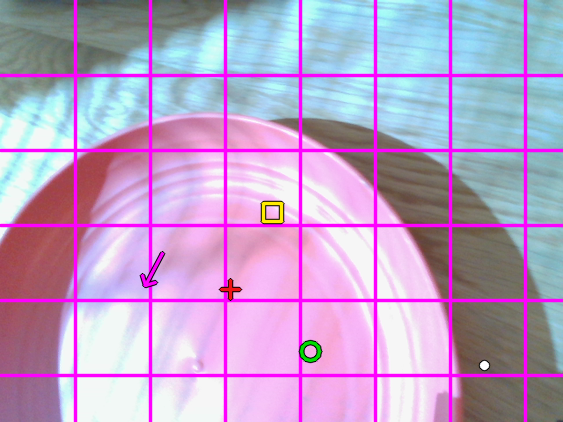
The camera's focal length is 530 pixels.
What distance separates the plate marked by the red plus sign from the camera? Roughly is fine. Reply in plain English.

The plate marked by the red plus sign sits about 23 cm away.

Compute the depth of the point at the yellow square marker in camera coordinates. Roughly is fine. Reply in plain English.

Looks like 23 cm.

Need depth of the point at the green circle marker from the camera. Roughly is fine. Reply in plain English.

Somewhere near 21 cm.

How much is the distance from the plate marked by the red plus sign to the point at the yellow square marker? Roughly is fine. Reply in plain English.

Best guess: 4 cm.

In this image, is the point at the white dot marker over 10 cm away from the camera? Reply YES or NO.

YES

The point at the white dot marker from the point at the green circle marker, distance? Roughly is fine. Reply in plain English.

Roughly 6 cm.

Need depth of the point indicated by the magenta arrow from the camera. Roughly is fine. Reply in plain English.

24 cm, roughly.

